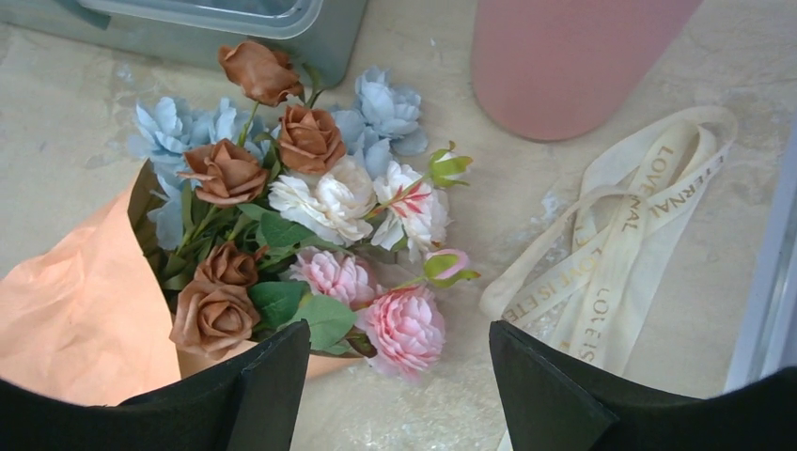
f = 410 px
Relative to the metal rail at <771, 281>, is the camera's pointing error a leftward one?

yes

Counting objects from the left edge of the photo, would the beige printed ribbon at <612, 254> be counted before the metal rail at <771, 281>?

yes

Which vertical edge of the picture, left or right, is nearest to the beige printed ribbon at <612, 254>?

right

